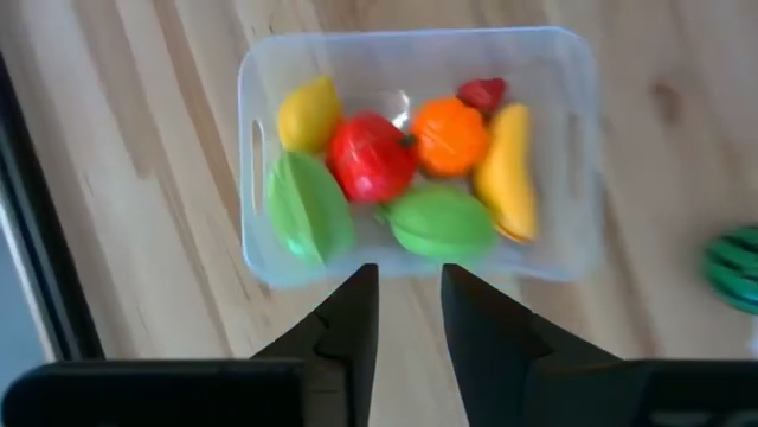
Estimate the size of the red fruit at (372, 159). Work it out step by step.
Real size: about 5.8 cm
Edges: (347, 118), (395, 196)
Size in the image = sqrt((395 - 347)^2 + (196 - 118)^2) = 92 px
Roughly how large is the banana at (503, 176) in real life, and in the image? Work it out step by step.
Real size: about 8.2 cm
Edges: (498, 113), (508, 237)
Size in the image = sqrt((508 - 498)^2 + (237 - 113)^2) = 124 px
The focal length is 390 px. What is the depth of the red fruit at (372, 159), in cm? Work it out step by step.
Distance = focal length * real size / size in the image = 390 * 5.8 / 92 = 24.6 cm
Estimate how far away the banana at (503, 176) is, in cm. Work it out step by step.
Distance = focal length * real size / size in the image = 390 * 8.2 / 124 = 25.8 cm
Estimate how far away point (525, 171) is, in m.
0.249
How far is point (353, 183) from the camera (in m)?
0.243
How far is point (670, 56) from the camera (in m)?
0.275
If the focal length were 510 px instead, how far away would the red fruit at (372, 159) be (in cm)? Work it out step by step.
Distance = focal length * real size / size in the image = 510 * 5.8 / 92 = 32.2 cm
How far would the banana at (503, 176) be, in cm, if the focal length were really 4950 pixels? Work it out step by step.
Distance = focal length * real size / size in the image = 4950 * 8.2 / 124 = 327.3 cm
